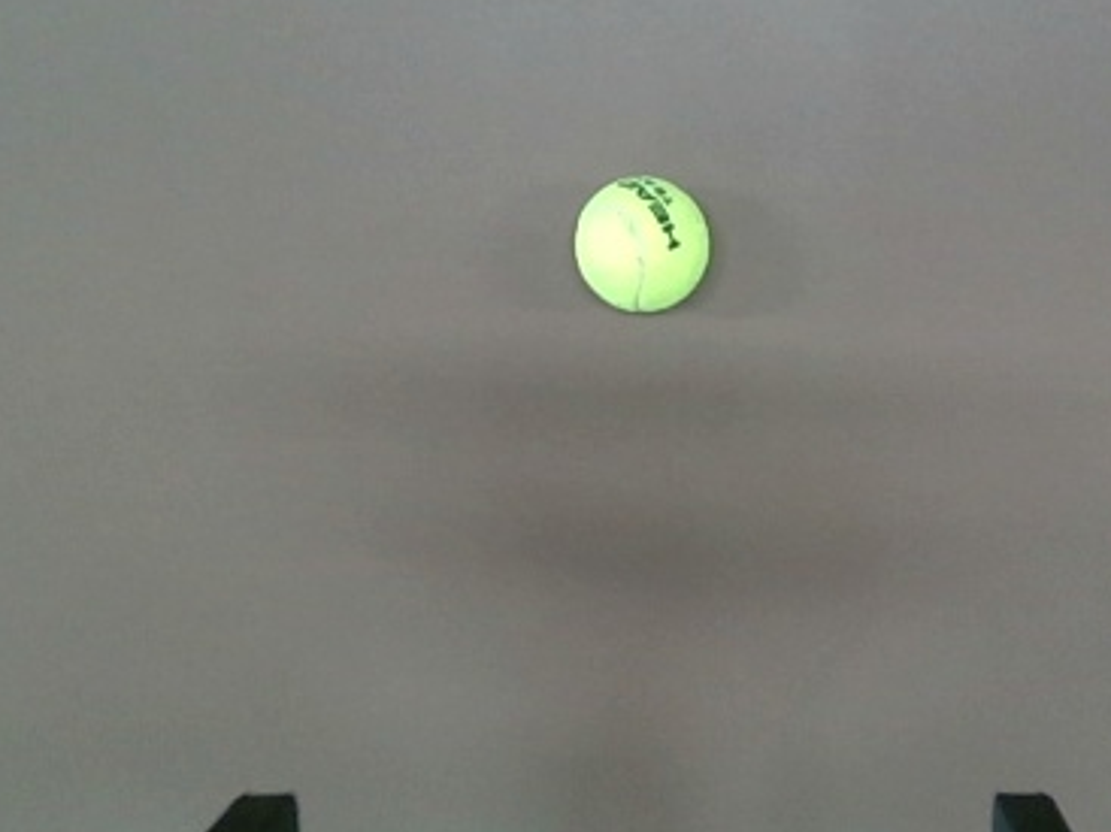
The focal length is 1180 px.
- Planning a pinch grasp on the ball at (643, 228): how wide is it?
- 6.4 centimeters
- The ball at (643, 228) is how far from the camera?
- 55.8 centimeters
